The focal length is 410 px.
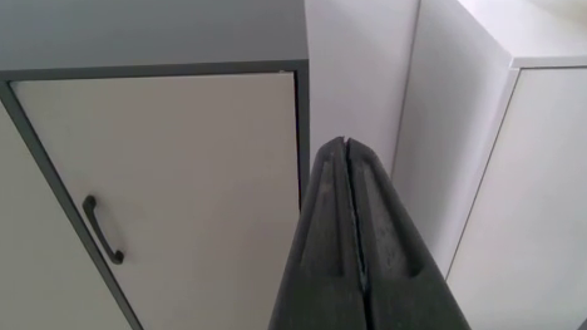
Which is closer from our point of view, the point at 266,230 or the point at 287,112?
the point at 287,112

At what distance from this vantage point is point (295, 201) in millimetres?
429

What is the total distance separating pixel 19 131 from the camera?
0.378 metres

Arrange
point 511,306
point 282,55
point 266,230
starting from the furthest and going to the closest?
point 511,306, point 266,230, point 282,55

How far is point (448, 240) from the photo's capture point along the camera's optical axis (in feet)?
1.685

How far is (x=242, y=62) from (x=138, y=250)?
0.890 ft

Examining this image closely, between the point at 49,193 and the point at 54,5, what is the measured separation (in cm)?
20.7

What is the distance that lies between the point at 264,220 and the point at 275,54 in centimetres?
18.4

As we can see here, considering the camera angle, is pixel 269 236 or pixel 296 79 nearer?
pixel 296 79

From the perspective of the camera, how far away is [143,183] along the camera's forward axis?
41.8 cm

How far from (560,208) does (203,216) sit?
39.8cm

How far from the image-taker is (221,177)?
0.409 m

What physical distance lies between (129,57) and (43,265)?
0.307 m

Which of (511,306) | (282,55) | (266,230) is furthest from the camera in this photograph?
(511,306)

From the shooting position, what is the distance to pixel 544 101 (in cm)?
36.3

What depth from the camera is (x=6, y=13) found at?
44.7 cm

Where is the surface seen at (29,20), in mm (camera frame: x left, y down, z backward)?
(265, -145, -428)

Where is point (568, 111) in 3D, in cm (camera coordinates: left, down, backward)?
(-25.2, -5.0, -37.0)

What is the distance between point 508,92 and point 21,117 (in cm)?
42.7

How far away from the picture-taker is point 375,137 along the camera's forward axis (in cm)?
74.0

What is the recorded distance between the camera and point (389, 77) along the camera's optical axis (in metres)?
0.664

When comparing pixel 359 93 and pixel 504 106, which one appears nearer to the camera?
pixel 504 106

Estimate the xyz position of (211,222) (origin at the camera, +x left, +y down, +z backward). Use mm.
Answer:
(90, 62, -452)
